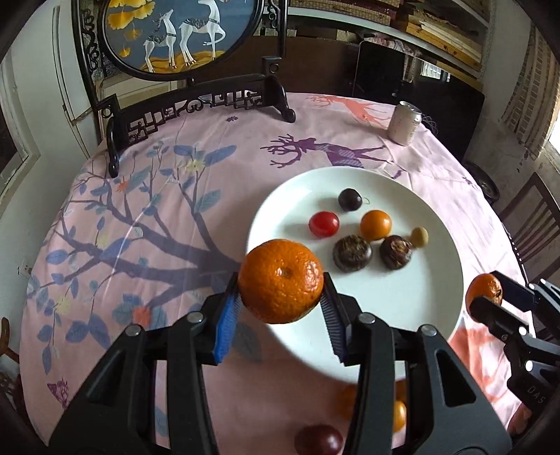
(1) Could a parallel gripper set to 2 inches close around the red tomato at <323, 223>?
Solution: Yes
(2) The white plate at <413, 296> and the red tomato at <323, 223>: distance? Round it.
Solution: About 5 inches
